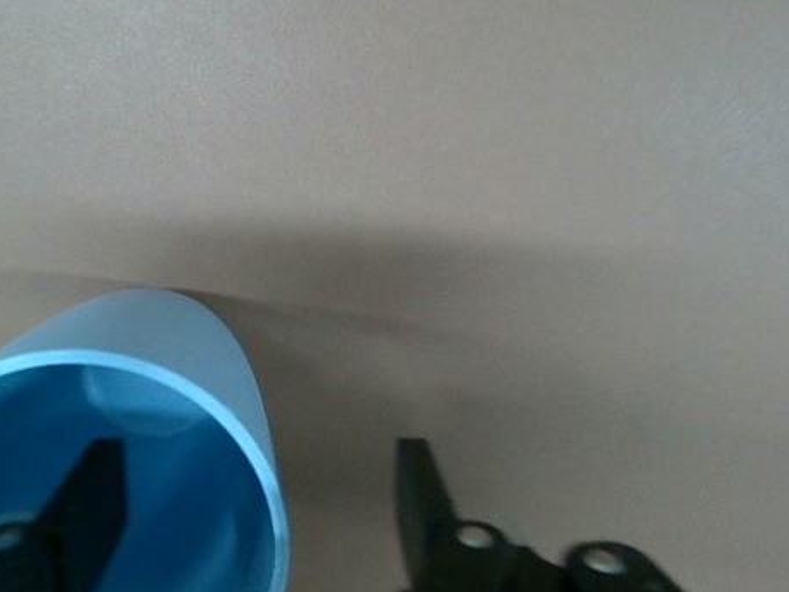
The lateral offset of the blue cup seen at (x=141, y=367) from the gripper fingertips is 2.0 centimeters left.
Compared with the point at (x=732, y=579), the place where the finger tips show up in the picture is higher.
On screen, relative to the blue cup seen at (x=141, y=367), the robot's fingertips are lower.
